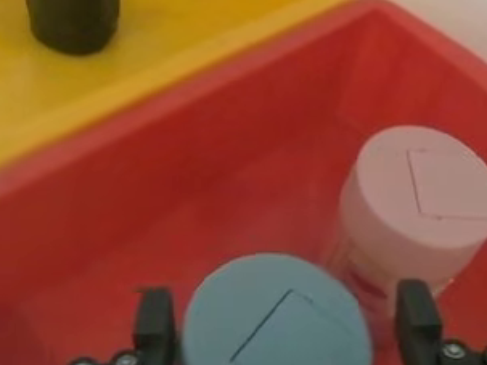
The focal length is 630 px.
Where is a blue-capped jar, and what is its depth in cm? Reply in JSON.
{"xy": [272, 348], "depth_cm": 15.2}
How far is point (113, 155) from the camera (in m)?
0.225
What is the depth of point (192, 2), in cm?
38.2
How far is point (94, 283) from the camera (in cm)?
26.0
